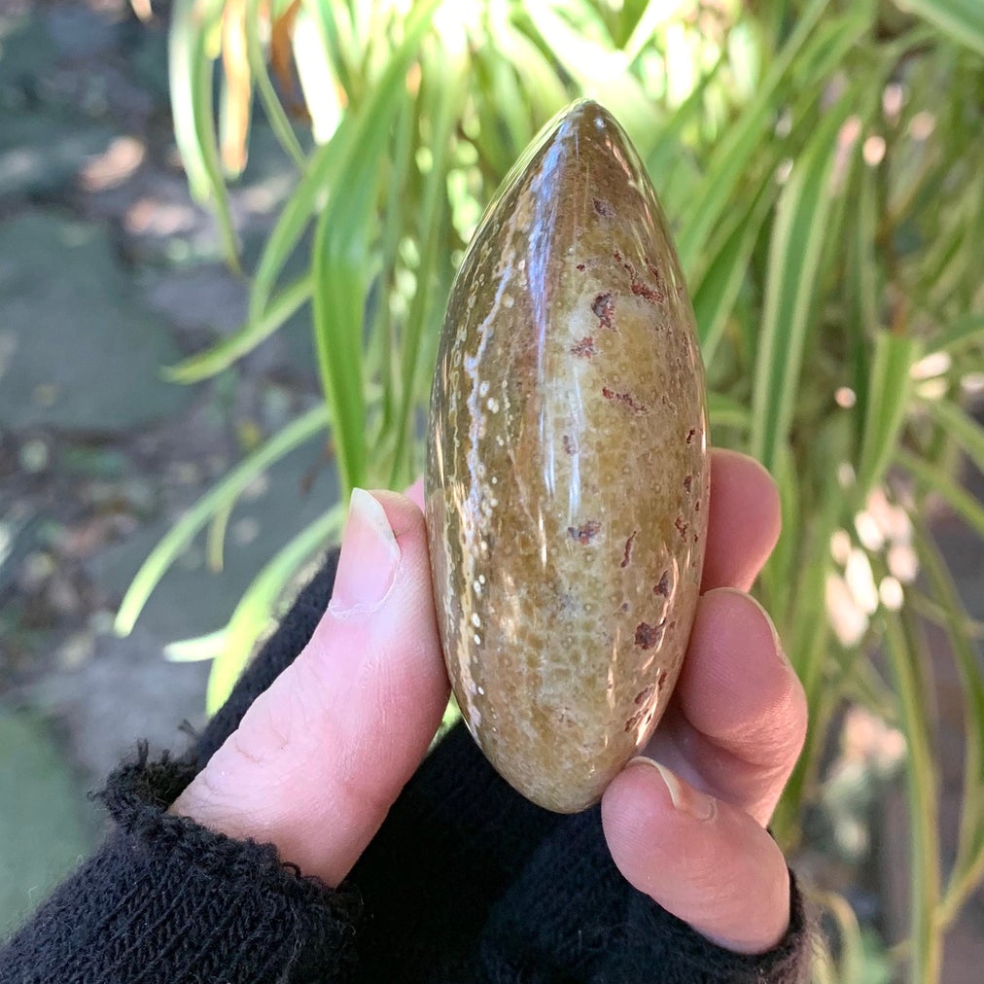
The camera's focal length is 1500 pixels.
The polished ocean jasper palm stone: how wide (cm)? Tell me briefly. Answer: About 3 cm, judging by the image.
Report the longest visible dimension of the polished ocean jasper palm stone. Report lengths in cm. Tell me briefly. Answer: Probably 8 cm.
